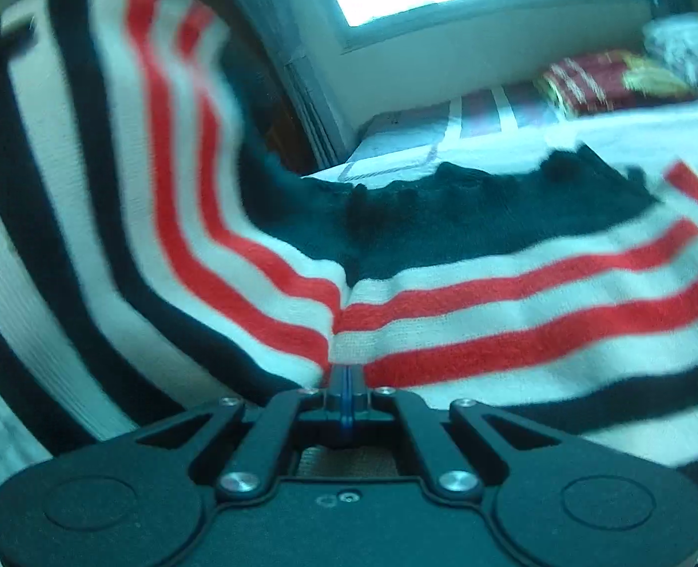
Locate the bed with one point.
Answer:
(658,135)

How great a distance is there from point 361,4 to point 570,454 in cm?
199.8

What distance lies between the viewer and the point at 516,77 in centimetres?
141.7

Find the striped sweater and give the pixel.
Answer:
(459, 310)

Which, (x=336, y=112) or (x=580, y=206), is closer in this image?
(x=580, y=206)

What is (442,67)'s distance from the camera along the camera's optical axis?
1.50 meters

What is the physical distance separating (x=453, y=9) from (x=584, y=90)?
2.731 ft

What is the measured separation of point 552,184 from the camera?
0.22m

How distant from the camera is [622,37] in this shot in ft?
3.56

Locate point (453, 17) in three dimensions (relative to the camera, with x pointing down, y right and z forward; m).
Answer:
(-1.224, 0.473, 1.333)

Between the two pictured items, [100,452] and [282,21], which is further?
[282,21]

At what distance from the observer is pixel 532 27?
1.24m

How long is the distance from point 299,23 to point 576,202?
5.989 ft

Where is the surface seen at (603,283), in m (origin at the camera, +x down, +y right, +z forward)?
(-0.001, 0.111, 0.134)

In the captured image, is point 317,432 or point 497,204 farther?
point 497,204

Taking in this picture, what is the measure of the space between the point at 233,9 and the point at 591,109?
5.671ft

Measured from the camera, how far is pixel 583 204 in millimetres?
186

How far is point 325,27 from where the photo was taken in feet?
4.91

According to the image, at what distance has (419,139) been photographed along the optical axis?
4.094ft
